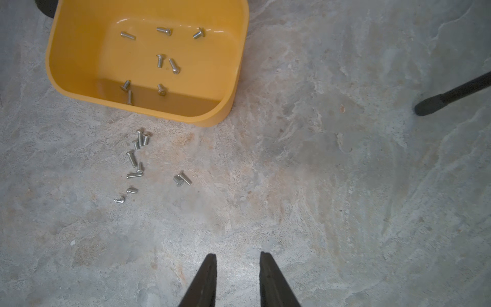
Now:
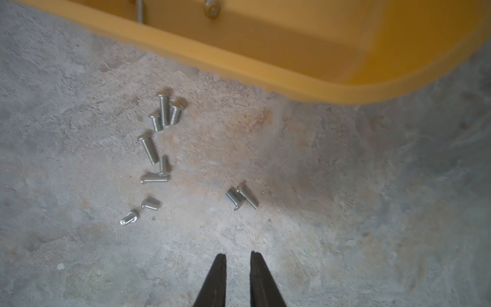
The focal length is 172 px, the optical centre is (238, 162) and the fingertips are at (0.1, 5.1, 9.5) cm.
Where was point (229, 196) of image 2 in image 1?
[175, 180]
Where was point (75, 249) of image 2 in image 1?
[84, 228]
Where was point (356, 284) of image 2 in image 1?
[250, 224]
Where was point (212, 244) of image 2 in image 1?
[168, 211]
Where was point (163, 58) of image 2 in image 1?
[140, 114]
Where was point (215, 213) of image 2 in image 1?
[169, 191]
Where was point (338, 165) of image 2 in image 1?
[229, 156]
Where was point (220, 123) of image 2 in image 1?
[169, 142]
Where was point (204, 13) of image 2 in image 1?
[158, 94]
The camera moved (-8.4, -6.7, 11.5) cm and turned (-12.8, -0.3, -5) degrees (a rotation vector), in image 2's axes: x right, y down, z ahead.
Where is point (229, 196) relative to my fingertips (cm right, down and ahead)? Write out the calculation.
Match in image 1: (175, 180)
Lens distortion: small
With the camera's turn undone = (175, 180) rotated by (12.8, 0.3, 5) degrees = (176, 136)
Parallax in y = 136 - 196 = -60 px
Pixels from centre = 136 - 162 = -26 px
Depth = (focal length * move down - pixels from centre * move ahead) / parallax = (172 * (-6.7) - (-26) * 11.5) / (-60) = (-1152.4 - (-299)) / (-60) = -853.4 / (-60) = 14.2 cm
Right of the camera ~ -0.7 cm
Down from the camera ~ 2.6 cm
From the fingertips = (right, down, depth) - fingertips = (-0.7, 2.6, 14.2) - (0.1, 5.1, 9.5) = (-0.8, -2.5, 4.7) cm
If I closed now, would that point be between the fingertips? no
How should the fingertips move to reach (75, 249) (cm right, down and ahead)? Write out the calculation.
Match in image 1: (84, 228)
Lens distortion: small
With the camera's turn undone = (84, 228) rotated by (12.8, 0.3, 5) degrees = (90, 174)
Parallax in y = 174 - 249 = -75 px
Pixels from centre = 174 - 162 = 12 px
Depth = (focal length * move down - pixels from centre * move ahead) / parallax = (172 * (-6.7) - 12 * 11.5) / (-75) = (-1152.4 - 138) / (-75) = -1290.4 / (-75) = 17.2 cm
Right of the camera ~ -16.3 cm
Down from the camera ~ 8.1 cm
From the fingertips = (right, down, depth) - fingertips = (-16.3, 8.1, 17.2) - (0.1, 5.1, 9.5) = (-16.4, 3.0, 7.7) cm
If I closed now, would that point be between the fingertips? no
